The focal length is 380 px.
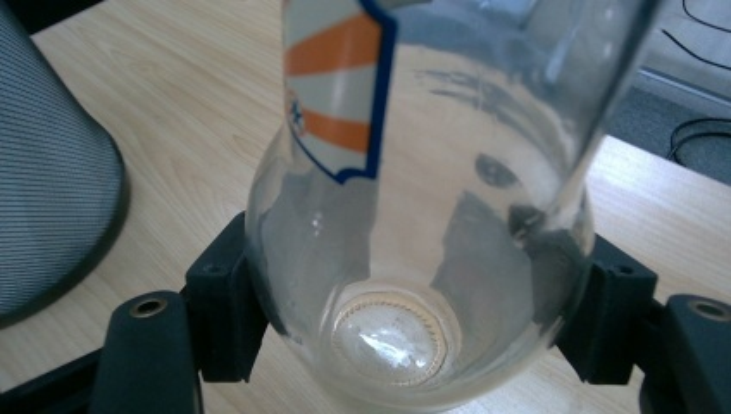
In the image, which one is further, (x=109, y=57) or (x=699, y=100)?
(x=699, y=100)

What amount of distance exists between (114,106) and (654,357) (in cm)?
46.4

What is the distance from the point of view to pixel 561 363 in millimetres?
240

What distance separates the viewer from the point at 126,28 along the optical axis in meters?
0.461

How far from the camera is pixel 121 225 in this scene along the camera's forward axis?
11.99 inches

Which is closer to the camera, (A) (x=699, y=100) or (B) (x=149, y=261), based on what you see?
(B) (x=149, y=261)

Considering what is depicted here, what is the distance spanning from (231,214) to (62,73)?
29.6cm

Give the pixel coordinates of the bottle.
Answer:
[414, 233]

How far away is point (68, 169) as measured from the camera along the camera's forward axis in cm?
25.4

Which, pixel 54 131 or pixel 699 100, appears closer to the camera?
pixel 54 131

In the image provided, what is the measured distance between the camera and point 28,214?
0.236 m

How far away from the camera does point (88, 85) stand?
0.404 m

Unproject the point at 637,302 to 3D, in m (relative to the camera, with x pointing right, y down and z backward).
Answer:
(0.051, 0.018, -0.070)

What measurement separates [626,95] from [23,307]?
5.078ft

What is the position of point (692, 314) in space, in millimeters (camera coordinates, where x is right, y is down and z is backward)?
(55, 18, -62)

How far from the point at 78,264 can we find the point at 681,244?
0.460 metres

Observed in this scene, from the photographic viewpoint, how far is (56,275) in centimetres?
26.4

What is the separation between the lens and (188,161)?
0.341 m
